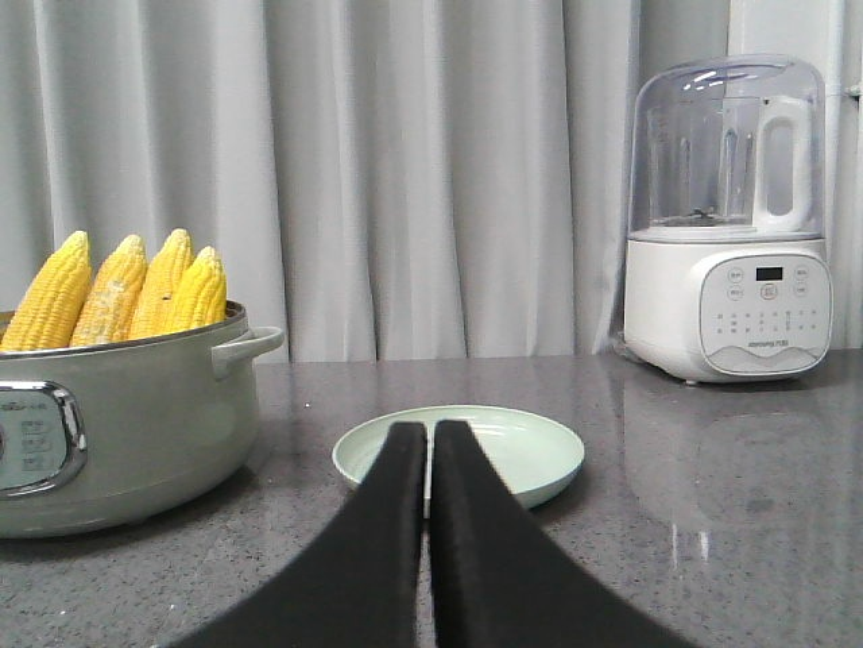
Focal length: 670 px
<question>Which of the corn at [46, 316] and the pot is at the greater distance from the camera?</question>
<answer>That would be the corn.</answer>
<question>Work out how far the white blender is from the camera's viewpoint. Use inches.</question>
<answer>About 28.5 inches.</answer>
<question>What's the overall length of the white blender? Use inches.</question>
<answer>14.0 inches, roughly.</answer>
